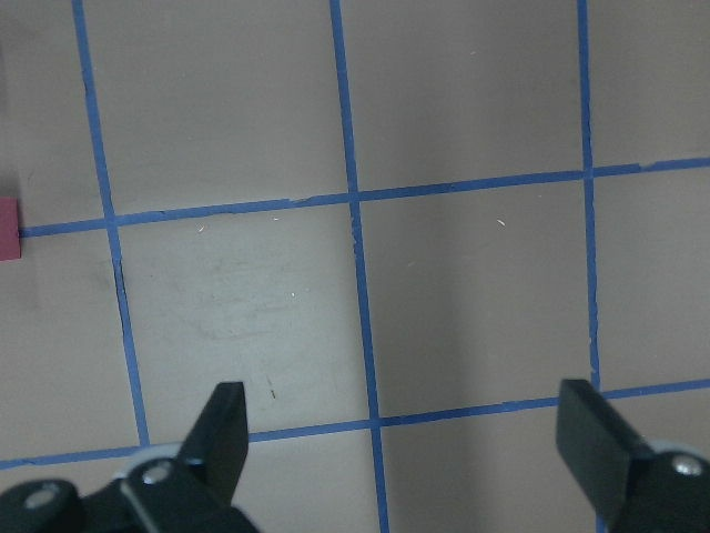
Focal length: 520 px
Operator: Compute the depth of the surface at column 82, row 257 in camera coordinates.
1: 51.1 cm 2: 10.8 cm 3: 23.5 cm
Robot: 1
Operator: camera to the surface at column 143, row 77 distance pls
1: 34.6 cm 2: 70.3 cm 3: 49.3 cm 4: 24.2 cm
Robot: 3
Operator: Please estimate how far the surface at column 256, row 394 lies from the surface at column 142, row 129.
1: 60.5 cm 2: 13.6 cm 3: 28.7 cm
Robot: 3
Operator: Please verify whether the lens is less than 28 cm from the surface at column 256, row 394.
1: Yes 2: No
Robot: 2
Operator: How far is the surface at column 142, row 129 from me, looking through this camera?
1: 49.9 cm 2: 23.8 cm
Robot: 1
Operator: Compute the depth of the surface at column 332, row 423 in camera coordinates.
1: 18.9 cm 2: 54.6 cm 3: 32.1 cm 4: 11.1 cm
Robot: 2
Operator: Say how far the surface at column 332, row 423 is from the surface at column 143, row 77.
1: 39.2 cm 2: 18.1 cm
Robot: 1
